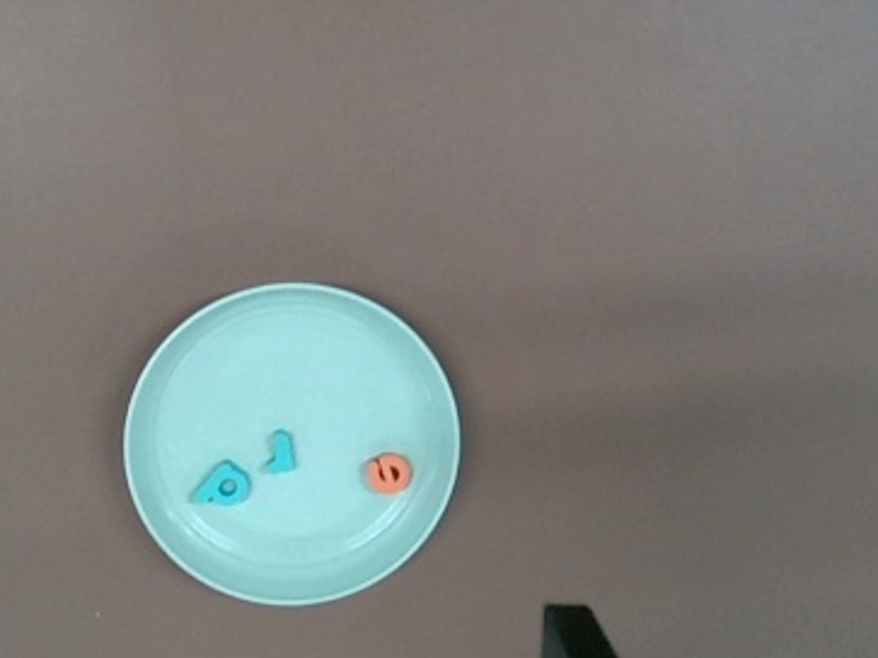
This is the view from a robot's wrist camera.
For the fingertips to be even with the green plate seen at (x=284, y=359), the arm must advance 40.1cm.
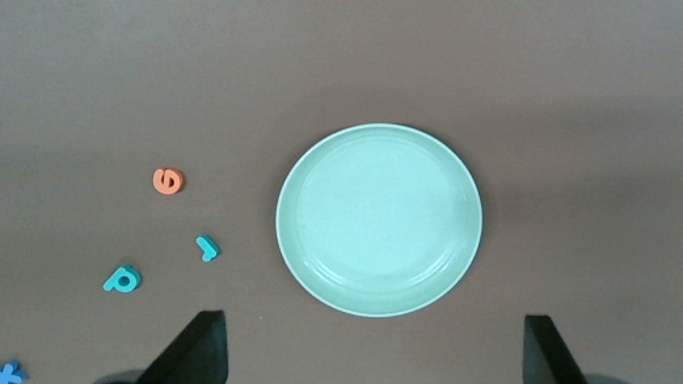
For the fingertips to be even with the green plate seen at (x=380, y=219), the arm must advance 34.2cm.
